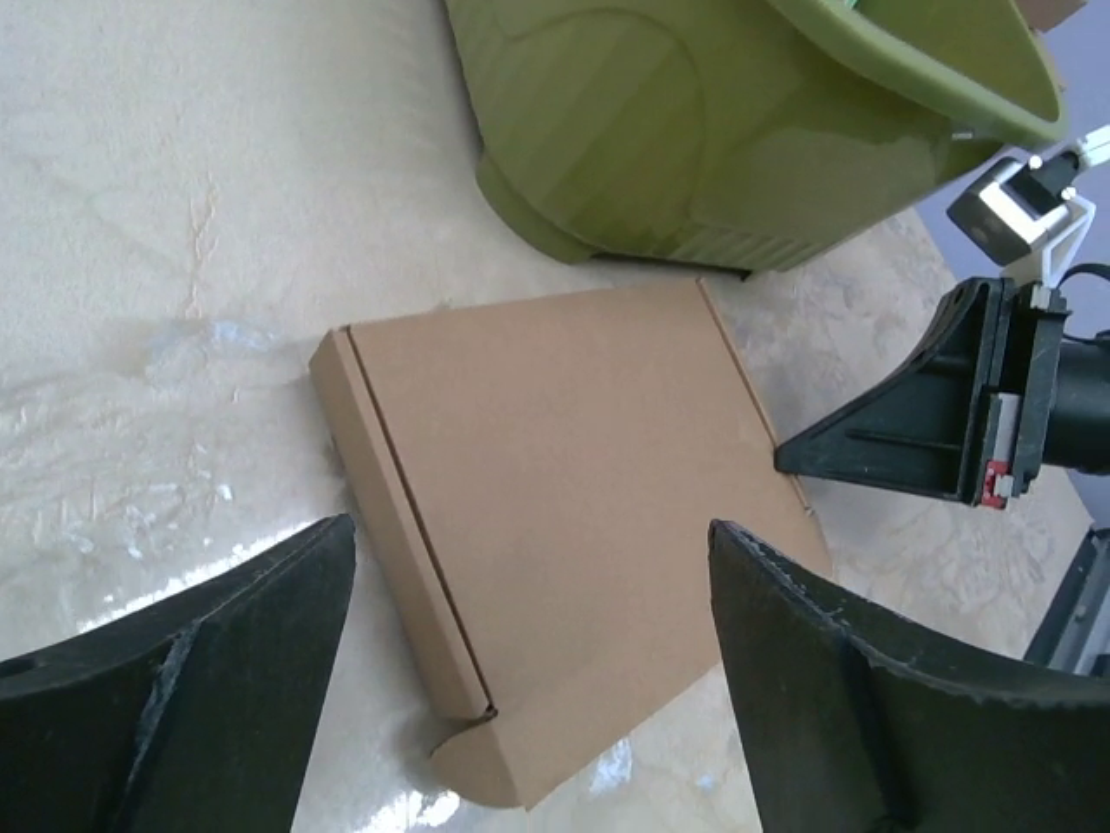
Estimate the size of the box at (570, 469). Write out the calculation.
Physical span ~ 15.8 cm
Edge pixels: (519, 303), (647, 715)
Apparent span = sqrt((647 - 519)**2 + (715 - 303)**2) = 431 px
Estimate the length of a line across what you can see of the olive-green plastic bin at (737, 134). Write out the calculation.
Physical span ~ 25.5 cm
Edge pixels: (483, 135), (1060, 135)
Apparent span = 1060 - 483 = 577 px
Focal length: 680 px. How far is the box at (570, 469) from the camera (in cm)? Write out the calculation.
Depth = focal length * physical span / apparent span = 680 * 15.8 / 431 = 24.9 cm
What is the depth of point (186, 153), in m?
0.25
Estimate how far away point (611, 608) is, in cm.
24.0
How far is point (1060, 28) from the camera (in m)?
0.55
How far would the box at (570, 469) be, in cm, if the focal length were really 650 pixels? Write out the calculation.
Depth = focal length * physical span / apparent span = 650 * 15.8 / 431 = 23.8 cm
